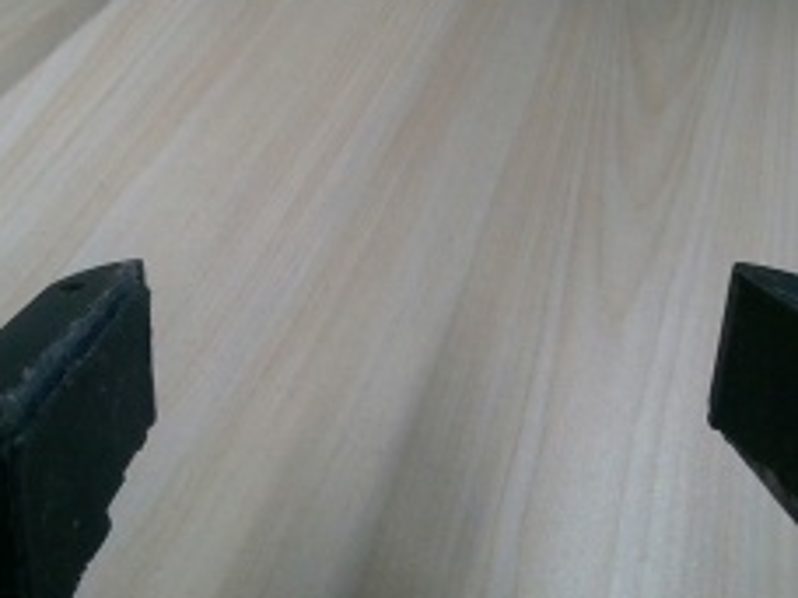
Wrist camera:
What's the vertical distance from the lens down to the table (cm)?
about 14 cm

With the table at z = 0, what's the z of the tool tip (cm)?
about 5 cm

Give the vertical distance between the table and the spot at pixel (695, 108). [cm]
about 0 cm

